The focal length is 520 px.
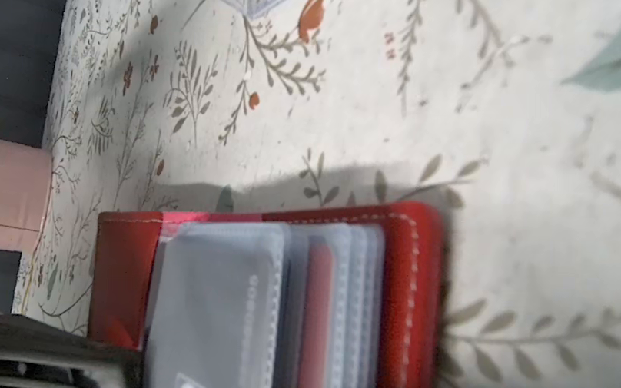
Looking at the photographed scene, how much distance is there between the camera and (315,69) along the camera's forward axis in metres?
0.125

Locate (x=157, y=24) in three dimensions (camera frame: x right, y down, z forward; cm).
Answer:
(-7.0, -7.1, 22.9)

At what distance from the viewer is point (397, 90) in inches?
4.00

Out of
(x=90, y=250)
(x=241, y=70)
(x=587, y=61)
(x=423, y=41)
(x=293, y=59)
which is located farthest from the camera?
(x=90, y=250)

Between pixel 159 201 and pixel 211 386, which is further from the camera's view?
pixel 159 201

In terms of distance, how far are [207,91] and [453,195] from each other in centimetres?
10.9

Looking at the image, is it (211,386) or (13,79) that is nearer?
(211,386)

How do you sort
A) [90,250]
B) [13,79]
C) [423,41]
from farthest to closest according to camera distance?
1. [13,79]
2. [90,250]
3. [423,41]

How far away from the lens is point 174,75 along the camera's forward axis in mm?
202

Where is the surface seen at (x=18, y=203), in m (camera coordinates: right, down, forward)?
(-0.237, 0.007, 0.396)

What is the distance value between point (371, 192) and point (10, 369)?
0.109m

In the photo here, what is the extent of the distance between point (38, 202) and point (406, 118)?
0.381 meters

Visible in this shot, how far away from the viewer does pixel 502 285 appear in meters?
0.079

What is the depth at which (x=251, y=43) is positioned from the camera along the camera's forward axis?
0.153m

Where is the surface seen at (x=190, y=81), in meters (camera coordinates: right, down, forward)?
(-0.044, -0.038, 0.186)

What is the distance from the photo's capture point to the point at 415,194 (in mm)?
94

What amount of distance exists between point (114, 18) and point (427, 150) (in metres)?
0.258

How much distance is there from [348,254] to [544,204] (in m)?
0.028

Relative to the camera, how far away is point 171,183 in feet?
0.611

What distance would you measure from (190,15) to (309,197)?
0.113 m

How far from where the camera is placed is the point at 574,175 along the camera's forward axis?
0.073 m

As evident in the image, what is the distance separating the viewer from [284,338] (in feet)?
0.272

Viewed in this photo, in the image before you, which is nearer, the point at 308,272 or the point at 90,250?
the point at 308,272
